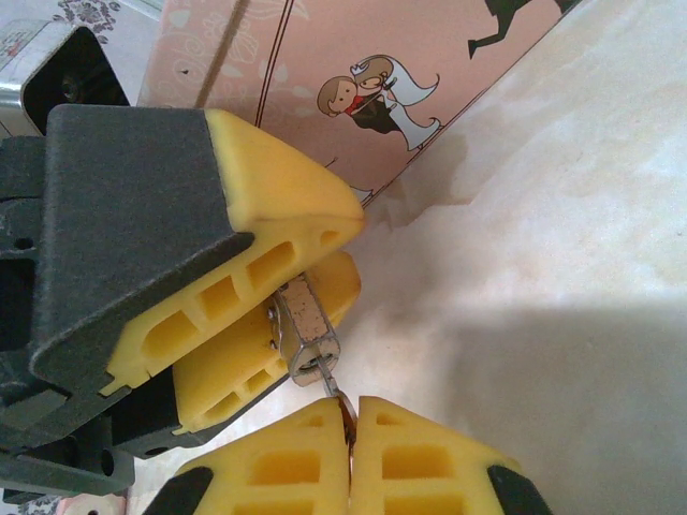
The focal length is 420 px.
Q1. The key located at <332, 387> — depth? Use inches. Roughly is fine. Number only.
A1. 4

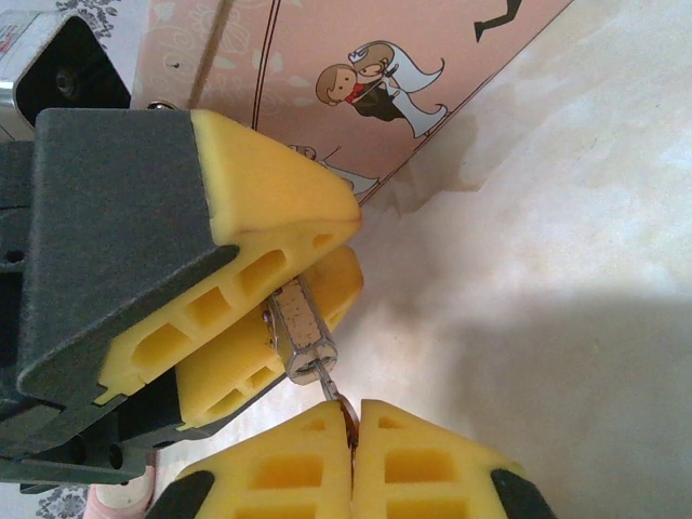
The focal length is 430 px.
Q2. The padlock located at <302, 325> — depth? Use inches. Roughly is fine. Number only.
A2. 4

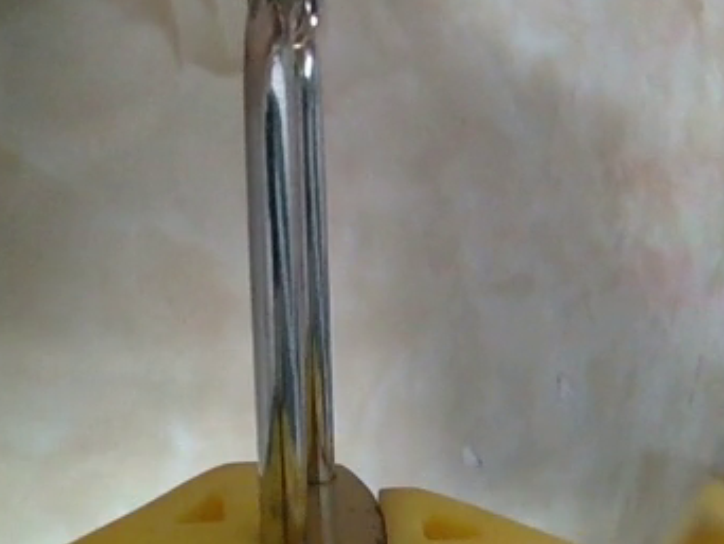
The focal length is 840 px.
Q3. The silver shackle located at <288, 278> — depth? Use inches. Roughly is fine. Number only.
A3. 3

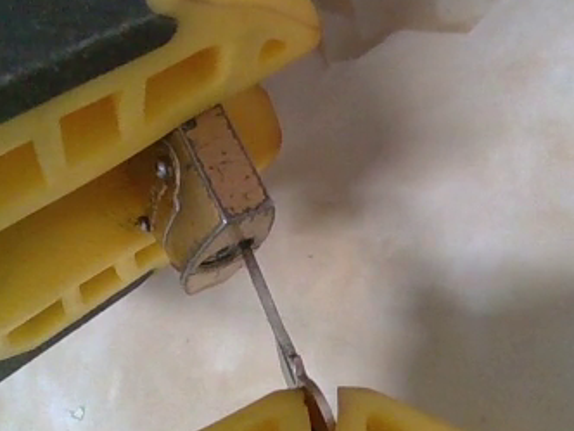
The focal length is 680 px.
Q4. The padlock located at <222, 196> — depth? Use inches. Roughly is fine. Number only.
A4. 3

